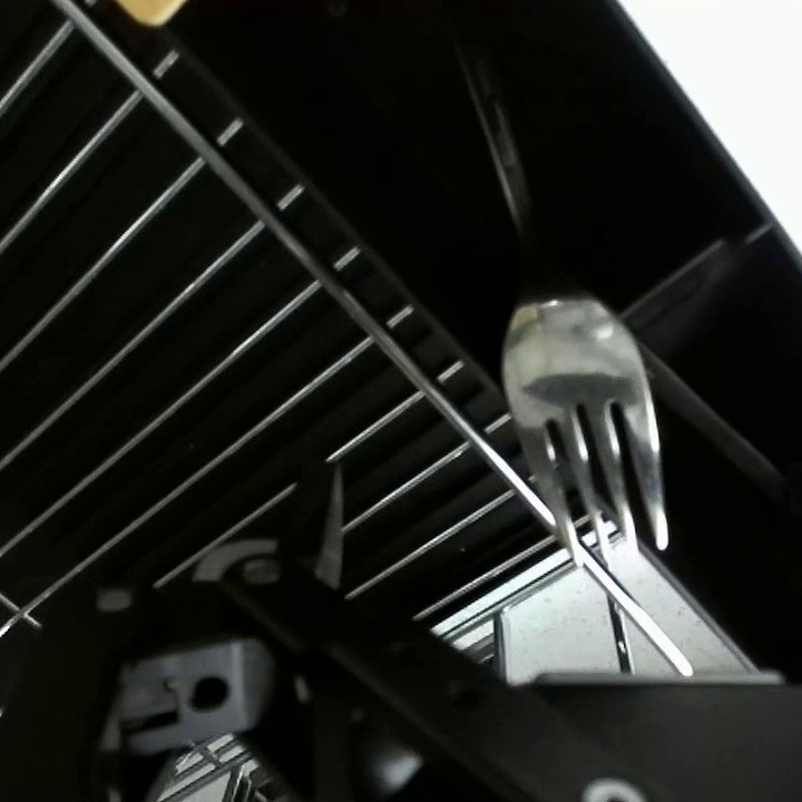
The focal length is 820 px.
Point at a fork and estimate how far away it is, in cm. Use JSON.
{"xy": [573, 365], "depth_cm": 15.8}
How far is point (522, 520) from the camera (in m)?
0.31
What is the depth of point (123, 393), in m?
0.29
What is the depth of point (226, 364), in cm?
27.8
